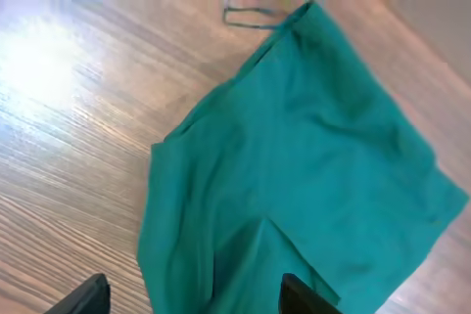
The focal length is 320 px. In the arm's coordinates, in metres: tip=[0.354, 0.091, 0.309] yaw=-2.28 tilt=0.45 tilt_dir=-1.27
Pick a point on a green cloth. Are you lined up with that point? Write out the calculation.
Green cloth: pixel (300, 189)
Spot straight below the gripper: (133, 182)
Gap right in the image ≈ 0.241 m
Gap up in the image ≈ -0.014 m
Image right, in the arm's axes = (cos(yaw), sin(yaw)) = (cos(-2.28), sin(-2.28)) = (-0.651, -0.759)
Image up, in the arm's axes = (-sin(yaw), cos(yaw)) = (0.759, -0.651)
Move = gap right × image right + gap up × image up = 0.241 × (-0.651, -0.759) + (-0.014) × (0.759, -0.651) = (-0.168, -0.174) m
New position = tip + move = (0.354, 0.091) + (-0.168, -0.174) = (0.186, -0.083) m
Distance to move = √((-0.168)² + (-0.174)²) = 0.242 m
Lined up (within 0.02 m)? 0.242 ≥ 0.02, so no
